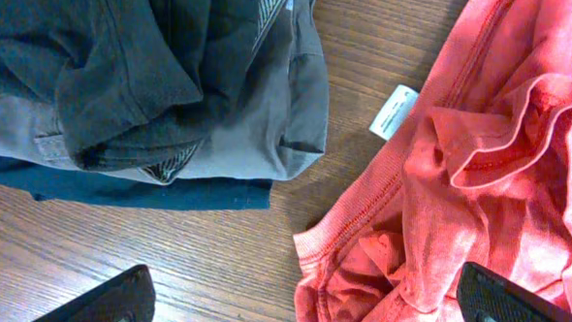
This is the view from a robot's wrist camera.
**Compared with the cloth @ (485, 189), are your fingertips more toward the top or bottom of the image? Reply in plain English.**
The fingertips are nearer the bottom of the image than the cloth @ (485, 189).

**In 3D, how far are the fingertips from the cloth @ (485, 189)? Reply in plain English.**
About 4.1 inches straight-line.

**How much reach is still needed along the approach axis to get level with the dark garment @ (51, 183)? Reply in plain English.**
3.7 inches along the approach axis.

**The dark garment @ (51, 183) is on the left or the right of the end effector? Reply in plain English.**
Left.

